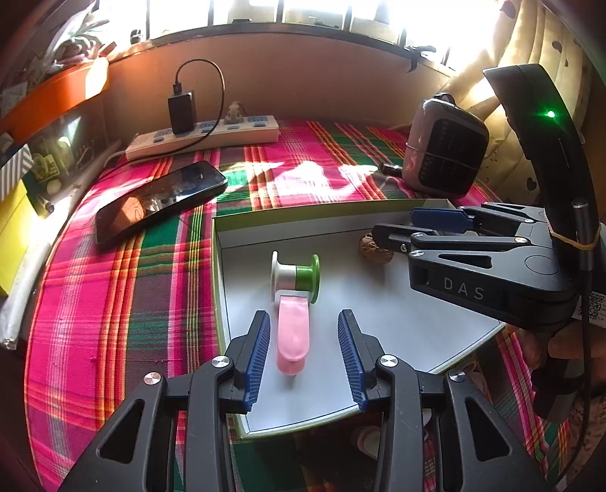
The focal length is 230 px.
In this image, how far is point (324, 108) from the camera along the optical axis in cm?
43.5

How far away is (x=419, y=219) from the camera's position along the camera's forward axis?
179 millimetres

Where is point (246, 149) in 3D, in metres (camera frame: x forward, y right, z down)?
(0.306, -0.081, -0.157)

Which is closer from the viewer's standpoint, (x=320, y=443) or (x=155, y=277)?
(x=320, y=443)

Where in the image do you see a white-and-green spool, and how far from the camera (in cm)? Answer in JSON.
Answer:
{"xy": [295, 276], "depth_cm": 14.8}

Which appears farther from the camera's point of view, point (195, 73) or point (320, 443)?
point (195, 73)

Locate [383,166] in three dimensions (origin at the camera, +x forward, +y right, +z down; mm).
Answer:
(307, 118, -132)

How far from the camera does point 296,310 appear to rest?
135 mm

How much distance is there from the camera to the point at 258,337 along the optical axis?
96mm

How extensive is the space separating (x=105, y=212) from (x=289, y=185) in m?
0.219

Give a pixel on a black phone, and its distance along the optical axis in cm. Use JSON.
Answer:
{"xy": [159, 199], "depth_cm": 20.8}

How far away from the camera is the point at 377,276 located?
185 millimetres

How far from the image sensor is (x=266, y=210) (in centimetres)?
17.1

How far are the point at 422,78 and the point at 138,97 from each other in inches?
25.14

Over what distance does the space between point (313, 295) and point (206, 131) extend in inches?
11.84

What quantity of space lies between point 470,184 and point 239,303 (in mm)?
324

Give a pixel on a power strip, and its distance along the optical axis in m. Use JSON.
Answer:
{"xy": [205, 138], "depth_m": 0.295}

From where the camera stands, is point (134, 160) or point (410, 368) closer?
point (410, 368)

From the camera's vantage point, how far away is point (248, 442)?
10.1 cm

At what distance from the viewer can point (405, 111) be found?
1.469 ft

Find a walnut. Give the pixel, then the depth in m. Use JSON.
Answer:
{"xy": [372, 248], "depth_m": 0.178}
